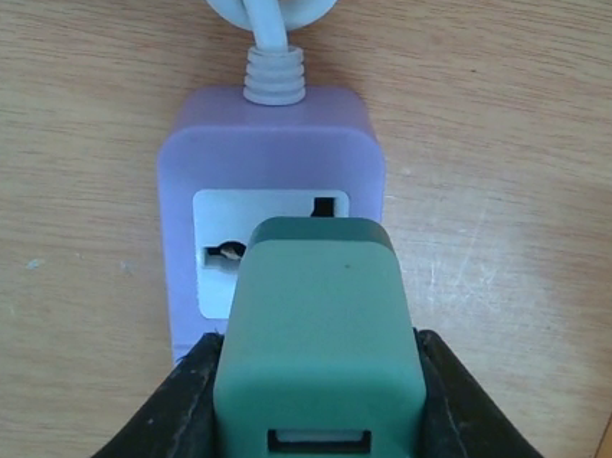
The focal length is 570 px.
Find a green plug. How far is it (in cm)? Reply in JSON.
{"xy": [318, 395], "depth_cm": 6.9}
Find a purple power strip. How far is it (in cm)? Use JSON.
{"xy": [229, 143], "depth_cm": 11.6}
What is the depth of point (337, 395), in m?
0.069
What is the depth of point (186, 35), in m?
0.137
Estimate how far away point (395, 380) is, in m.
0.069
